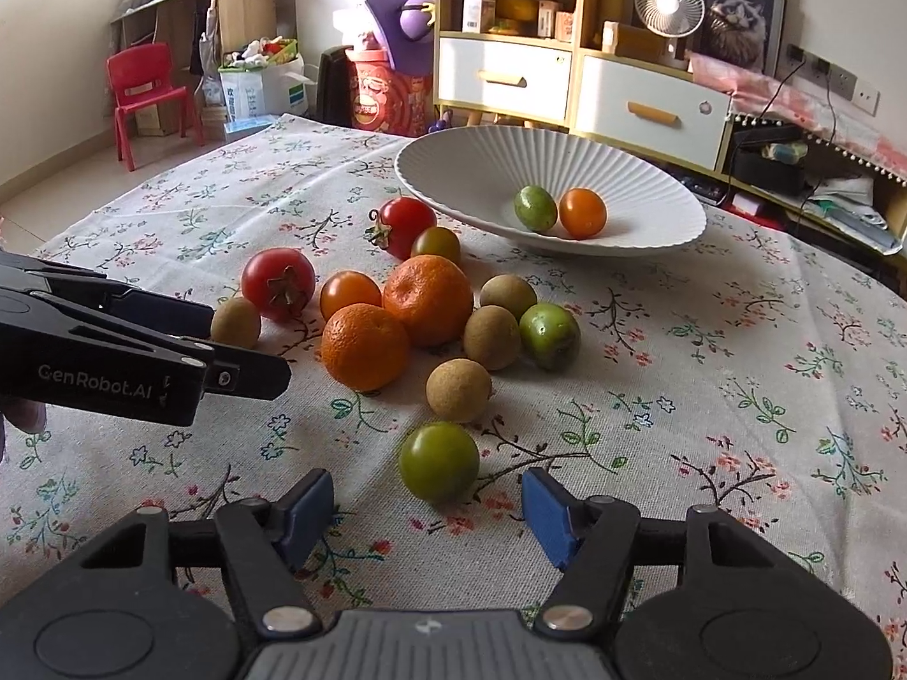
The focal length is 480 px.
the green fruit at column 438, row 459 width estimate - 0.03 meters
